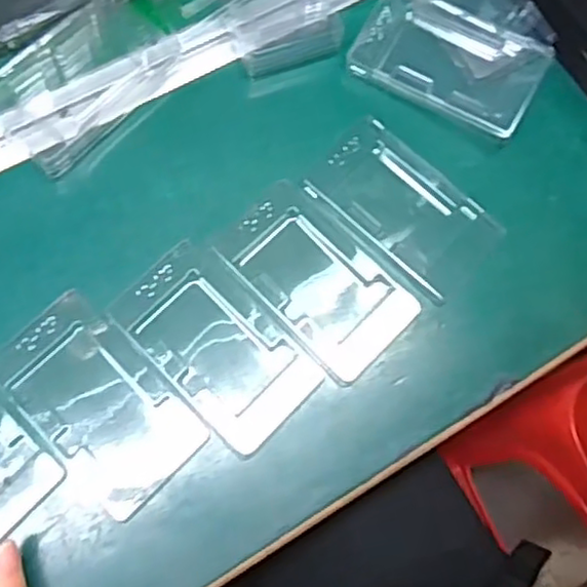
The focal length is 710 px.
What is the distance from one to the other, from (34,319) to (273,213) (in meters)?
0.169

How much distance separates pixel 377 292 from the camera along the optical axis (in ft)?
1.544

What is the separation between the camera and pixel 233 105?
0.496 m

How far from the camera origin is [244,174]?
481mm

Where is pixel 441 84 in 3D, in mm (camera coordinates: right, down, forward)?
(107, -151, 507)

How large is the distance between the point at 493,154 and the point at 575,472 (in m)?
0.426

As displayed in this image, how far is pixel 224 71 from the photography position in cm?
50.3

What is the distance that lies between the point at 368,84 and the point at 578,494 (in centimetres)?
52.1

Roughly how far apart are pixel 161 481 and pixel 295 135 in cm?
24.7

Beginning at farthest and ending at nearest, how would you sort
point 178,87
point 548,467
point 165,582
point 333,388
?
point 548,467 → point 178,87 → point 333,388 → point 165,582

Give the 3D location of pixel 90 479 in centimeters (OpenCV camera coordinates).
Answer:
(-12.1, 11.0, 42.1)

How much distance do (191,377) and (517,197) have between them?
0.257 metres

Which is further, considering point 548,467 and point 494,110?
point 548,467

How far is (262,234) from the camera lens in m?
0.471

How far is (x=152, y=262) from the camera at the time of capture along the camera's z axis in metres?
0.456

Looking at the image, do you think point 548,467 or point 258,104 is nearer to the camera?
point 258,104

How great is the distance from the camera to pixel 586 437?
2.490ft

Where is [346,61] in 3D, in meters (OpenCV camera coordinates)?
(0.039, -0.172, 0.515)

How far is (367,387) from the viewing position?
46.0 centimetres

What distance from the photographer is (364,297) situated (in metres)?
0.469

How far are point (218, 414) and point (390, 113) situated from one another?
9.64 inches

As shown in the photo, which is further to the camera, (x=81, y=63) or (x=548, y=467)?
(x=548, y=467)

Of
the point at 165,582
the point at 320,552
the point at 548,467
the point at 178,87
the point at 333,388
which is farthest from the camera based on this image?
the point at 548,467
